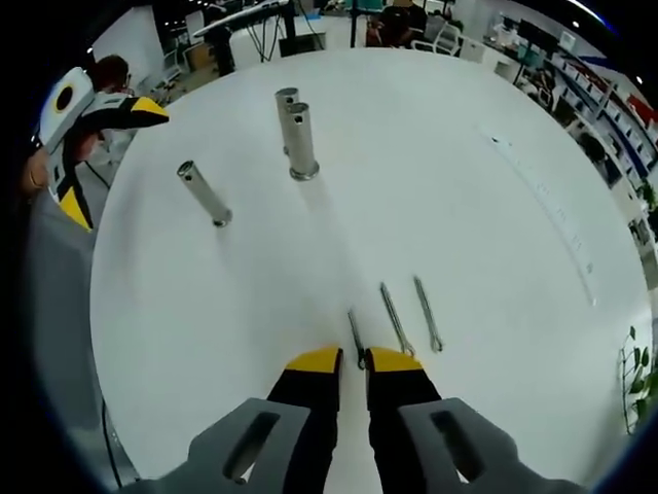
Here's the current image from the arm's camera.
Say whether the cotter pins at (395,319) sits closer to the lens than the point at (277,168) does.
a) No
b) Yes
b) Yes

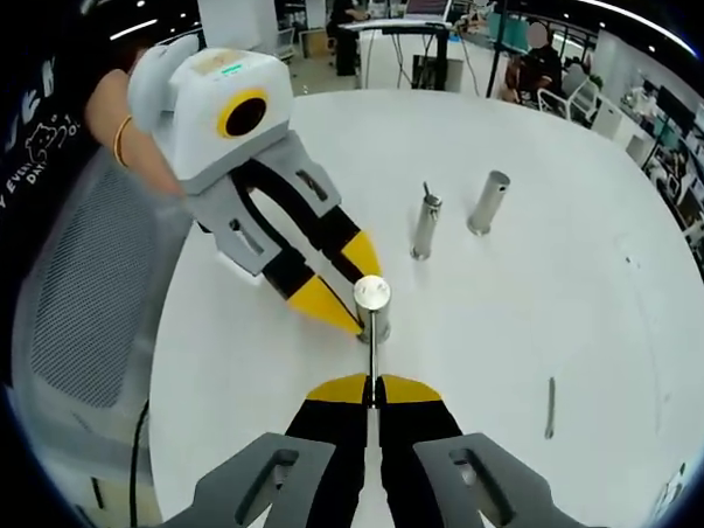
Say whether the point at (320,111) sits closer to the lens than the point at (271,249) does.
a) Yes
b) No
b) No

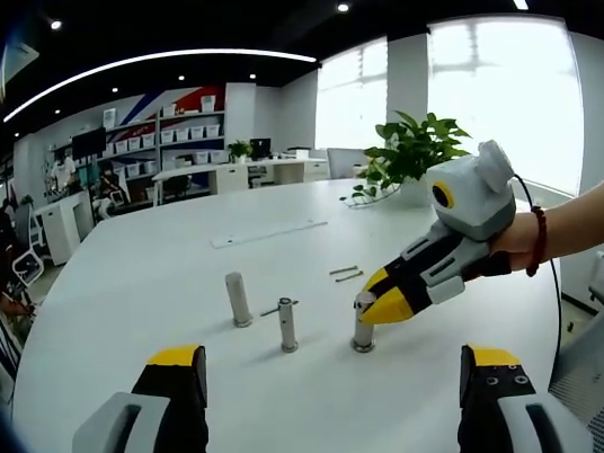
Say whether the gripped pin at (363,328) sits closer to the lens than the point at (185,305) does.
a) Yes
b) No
a) Yes

